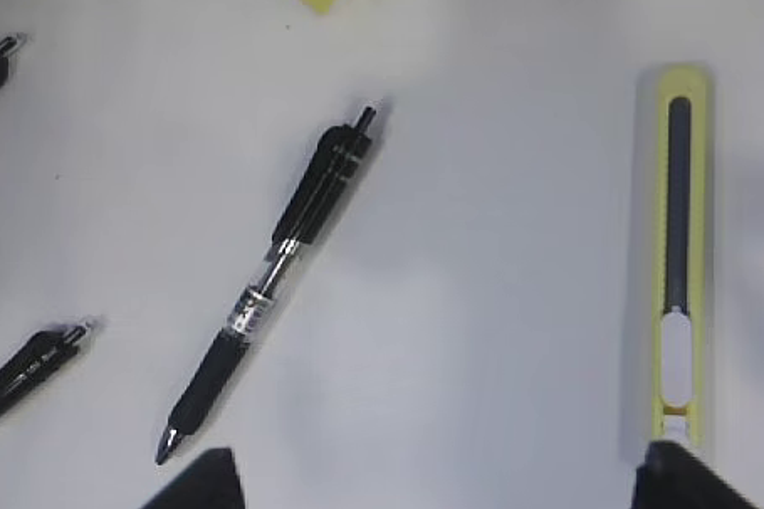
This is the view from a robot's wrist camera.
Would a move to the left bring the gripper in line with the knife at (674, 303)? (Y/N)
N
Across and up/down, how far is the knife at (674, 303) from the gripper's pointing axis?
Move the gripper 8 centimetres right and 3 centimetres down.
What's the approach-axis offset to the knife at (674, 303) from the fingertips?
12 centimetres in the pointing direction.
